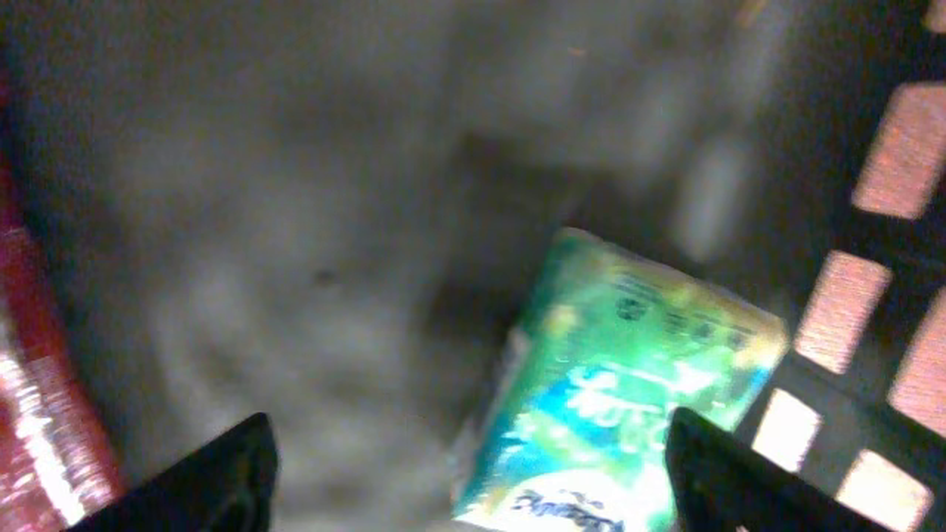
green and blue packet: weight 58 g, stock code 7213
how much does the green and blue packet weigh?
58 g
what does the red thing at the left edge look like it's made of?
shiny plastic or foil wrapper
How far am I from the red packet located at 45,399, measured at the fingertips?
about 9.7 centimeters
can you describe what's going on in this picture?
it's a blurry close-up of a dark surface with a shiny green and blue packet near the bottom and part of a shiny red one at the left edge. on the right there's a pattern of pale pinkish blocks on black. two dark gripper tips poke in from the bottom.
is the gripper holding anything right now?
it doesn't look like it's gripping anything, though one dark fingertip overlaps the green and blue packet in view.
